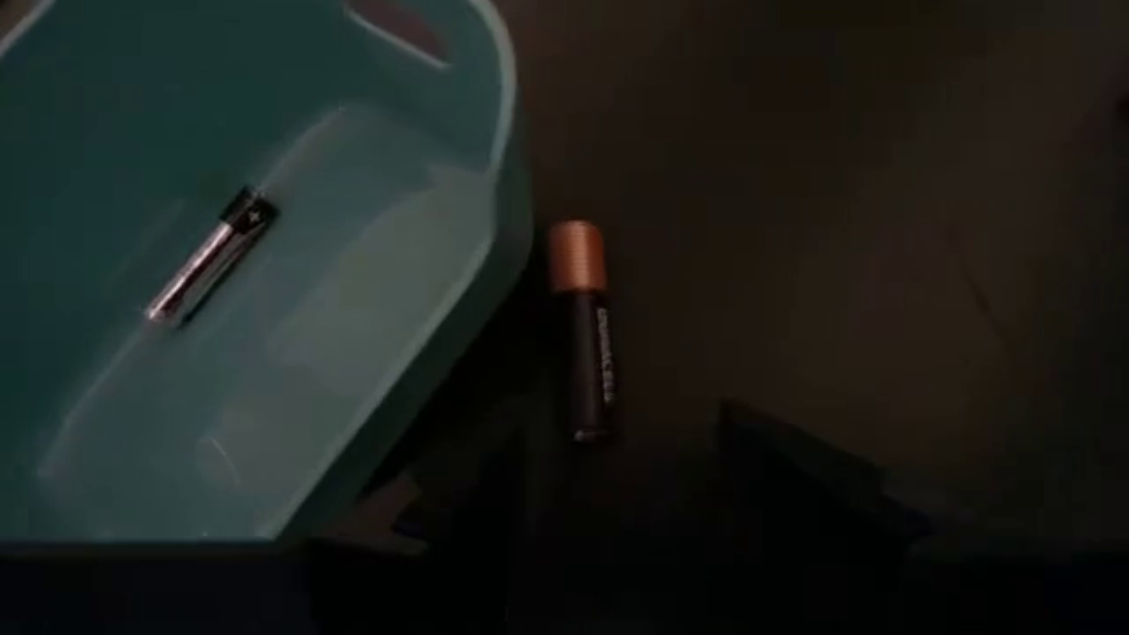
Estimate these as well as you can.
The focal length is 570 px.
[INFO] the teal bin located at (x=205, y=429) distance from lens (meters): 0.146
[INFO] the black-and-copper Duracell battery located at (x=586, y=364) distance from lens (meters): 0.131
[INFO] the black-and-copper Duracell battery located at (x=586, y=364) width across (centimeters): 1.2
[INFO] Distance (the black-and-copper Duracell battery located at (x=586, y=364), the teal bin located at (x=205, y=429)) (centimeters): 10.0
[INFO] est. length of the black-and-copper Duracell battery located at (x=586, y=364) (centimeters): 5.2
